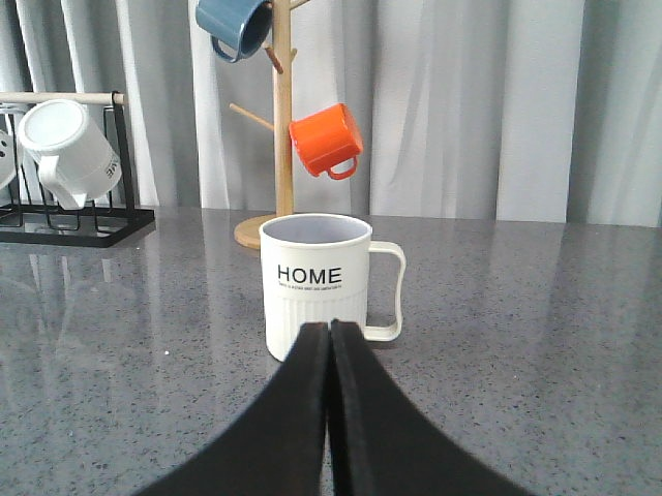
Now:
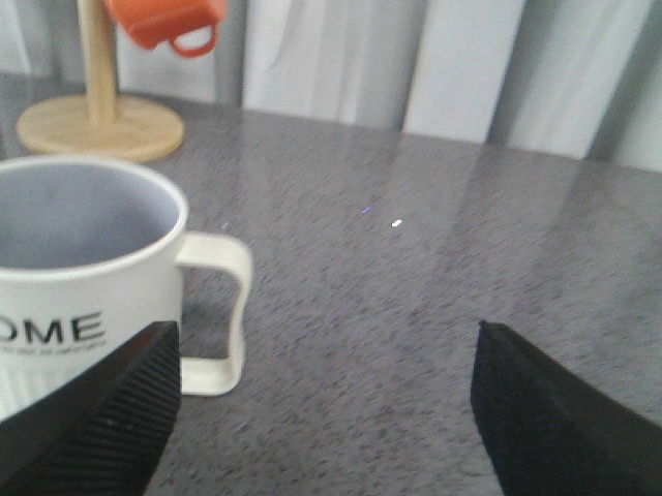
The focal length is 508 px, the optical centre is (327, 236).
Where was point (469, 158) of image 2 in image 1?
[552, 232]
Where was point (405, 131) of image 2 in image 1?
[498, 219]
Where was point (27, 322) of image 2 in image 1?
[311, 270]
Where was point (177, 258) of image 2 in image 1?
[368, 249]
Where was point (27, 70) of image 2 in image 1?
[228, 206]
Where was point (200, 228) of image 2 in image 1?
hidden
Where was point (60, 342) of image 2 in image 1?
[323, 283]
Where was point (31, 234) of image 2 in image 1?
hidden
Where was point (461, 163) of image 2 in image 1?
[546, 236]
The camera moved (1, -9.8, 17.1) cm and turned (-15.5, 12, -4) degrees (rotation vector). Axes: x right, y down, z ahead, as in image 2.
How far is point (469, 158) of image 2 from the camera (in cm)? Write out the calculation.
Match in image 1: (552, 232)
Lens distortion: small
Without the rotation = (552, 232) rotated by (15.5, -12, 4) degrees = (443, 107)
Shift in y = 107 - 158 = -51 px
Pixels from centre = 107 - 236 = -129 px
Depth = (focal length × move down - pixels from centre × move ahead) / shift = (508 × (-9.8) - (-129) × 17.1) / (-51) = (-4978.4 - (-2205.9)) / (-51) = -2772.5 / (-51) = 54.4 cm
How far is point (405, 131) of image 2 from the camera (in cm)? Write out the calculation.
Match in image 1: (498, 219)
Lens distortion: small
Without the rotation = (498, 219) rotated by (15.5, -12, 4) degrees = (396, 89)
Shift in y = 89 - 131 = -42 px
Pixels from centre = 89 - 236 = -147 px
Depth = (focal length × move down - pixels from centre × move ahead) / shift = (508 × (-9.8) - (-147) × 17.1) / (-42) = (-4978.4 - (-2513.7)) / (-42) = -2464.7 / (-42) = 58.7 cm
